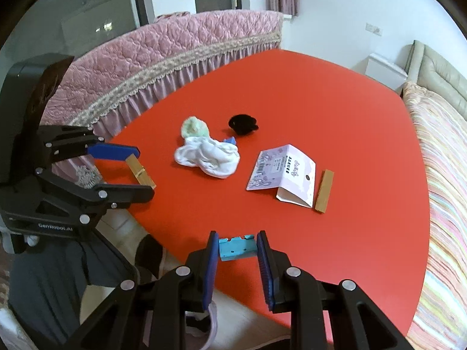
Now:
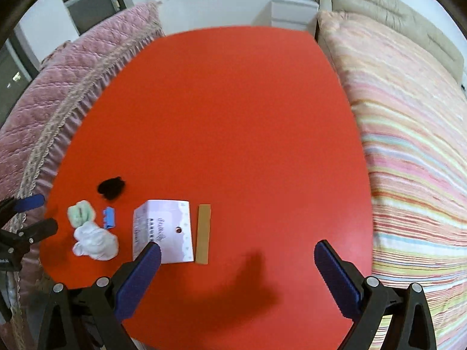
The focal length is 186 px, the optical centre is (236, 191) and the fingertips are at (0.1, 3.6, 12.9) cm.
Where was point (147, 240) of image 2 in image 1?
[283, 170]
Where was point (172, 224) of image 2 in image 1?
[304, 171]
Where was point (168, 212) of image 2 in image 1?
[303, 161]
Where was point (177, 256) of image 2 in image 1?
[303, 195]
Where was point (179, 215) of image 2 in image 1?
[309, 168]
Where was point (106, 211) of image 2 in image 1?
[228, 140]
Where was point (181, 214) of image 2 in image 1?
[310, 168]
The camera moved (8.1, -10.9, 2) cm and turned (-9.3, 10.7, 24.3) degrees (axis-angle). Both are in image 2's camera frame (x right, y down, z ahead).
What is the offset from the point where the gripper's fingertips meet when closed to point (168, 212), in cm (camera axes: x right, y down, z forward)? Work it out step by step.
Same point in image 1: (303, 161)
Lens distortion: small
Corrected for the turn = (303, 161) rotated by (9.3, -10.7, -24.3) degrees = (245, 113)
Disparity in y = 113 - 212 = -99 px
Pixels from centre = 113 - 191 = -78 px
Depth = (focal length * move down - pixels from centre * move ahead) / disparity = (186 * (-10.9) - (-78) * 2) / (-99) = (-2027.4 - (-156)) / (-99) = -1871.4 / (-99) = 18.9 cm
Right of the camera ≈ -7.2 cm
Down from the camera ≈ 2.2 cm
Offset = (right, down, depth) - fingertips = (-7.2, 2.2, 18.9) - (0.1, 3.6, 12.9) = (-7.3, -1.4, 6.0) cm
Between the fingers? no
